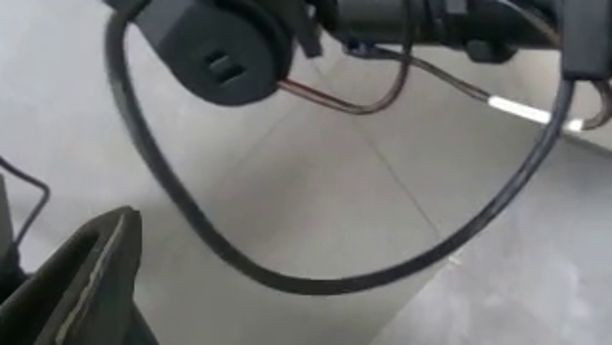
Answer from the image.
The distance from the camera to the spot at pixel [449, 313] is 916 millimeters.
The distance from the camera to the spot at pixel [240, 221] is 790 millimeters.
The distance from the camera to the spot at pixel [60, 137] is 728 millimeters.
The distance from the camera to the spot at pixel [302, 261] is 858 millimeters.
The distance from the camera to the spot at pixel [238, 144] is 746 millimeters.
